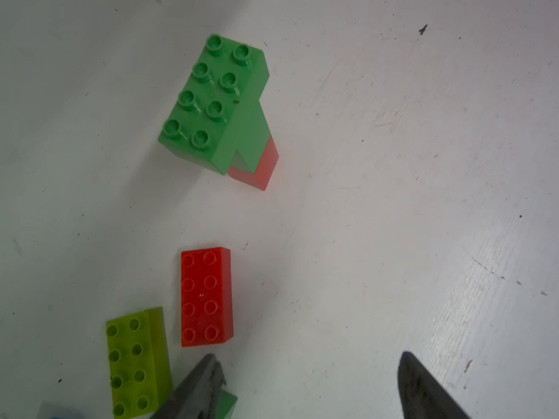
Operator: How much farther forward along the gripper's axis is the lime brick at pixel (138,355) than the fingertips, in centimetres? Return JSON.
Robot: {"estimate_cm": 6.3}
Operator: sideways move needed to align with the lime brick at pixel (138,355), in centimetres? Return JSON. Use signs: + is right.
Robot: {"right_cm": -12.0}
